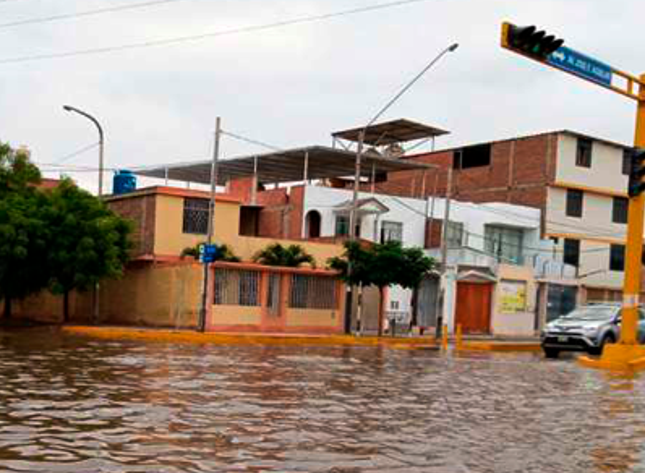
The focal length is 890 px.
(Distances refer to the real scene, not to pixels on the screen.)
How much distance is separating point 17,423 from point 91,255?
22.4 m

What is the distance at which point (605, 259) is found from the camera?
50629mm

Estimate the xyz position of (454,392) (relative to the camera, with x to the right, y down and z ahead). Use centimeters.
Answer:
(197, 234, 1323)

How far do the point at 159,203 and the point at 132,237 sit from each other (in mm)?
1736

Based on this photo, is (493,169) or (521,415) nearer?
(521,415)

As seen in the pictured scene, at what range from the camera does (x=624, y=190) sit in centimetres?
5142

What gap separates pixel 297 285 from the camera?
3378cm

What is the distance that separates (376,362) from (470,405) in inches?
327

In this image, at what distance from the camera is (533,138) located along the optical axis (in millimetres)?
49893

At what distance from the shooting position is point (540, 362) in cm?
2276

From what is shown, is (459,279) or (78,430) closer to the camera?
(78,430)

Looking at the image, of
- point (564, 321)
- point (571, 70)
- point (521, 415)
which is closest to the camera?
point (521, 415)

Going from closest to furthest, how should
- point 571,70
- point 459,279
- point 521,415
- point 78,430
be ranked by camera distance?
point 78,430 < point 521,415 < point 571,70 < point 459,279

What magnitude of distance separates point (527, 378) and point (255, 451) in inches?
405

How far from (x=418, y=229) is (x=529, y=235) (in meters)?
7.46

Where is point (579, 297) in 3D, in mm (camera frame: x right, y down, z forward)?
(14157, 3351, 48792)

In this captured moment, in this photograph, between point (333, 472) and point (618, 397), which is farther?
point (618, 397)

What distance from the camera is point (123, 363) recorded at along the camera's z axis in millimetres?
15841

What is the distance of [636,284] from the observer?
19.7 m

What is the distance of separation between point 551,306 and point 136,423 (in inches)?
1634

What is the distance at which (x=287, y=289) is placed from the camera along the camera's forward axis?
109 ft

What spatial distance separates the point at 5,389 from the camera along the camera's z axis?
1103 centimetres

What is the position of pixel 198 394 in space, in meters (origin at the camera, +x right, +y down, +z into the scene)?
(-1.58, 2.02, 11.32)
